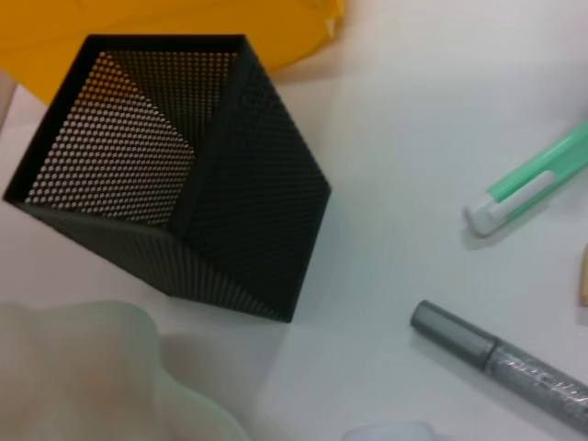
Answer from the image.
Input: I'm trying to figure out how much farther back point (392, 308) is than point (50, 113). Any idea?
Output: About 0.036 meters.
Input: I'm trying to figure out how much farther back point (430, 90) is than point (542, 340). Any idea?
Output: About 0.067 meters.
Input: Depth of point (233, 378) from the viewer?
Output: About 0.256 meters.
Input: Please report the distance between the lens and point (154, 139).
Output: About 0.258 meters.
Input: From the camera, how far is point (378, 162)?
Output: About 0.278 meters.
Input: dist point (392, 308) to point (154, 139)?
Output: About 0.131 meters.
